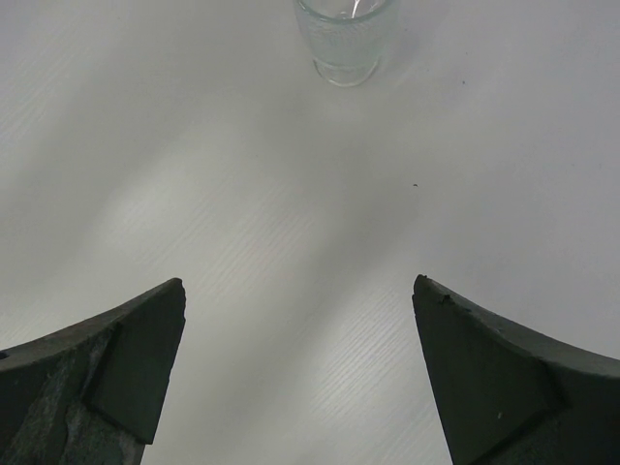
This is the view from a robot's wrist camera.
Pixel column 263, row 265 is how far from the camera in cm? 32.9 cm
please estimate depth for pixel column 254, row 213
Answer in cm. 32.9 cm
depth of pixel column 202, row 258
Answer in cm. 33.3 cm
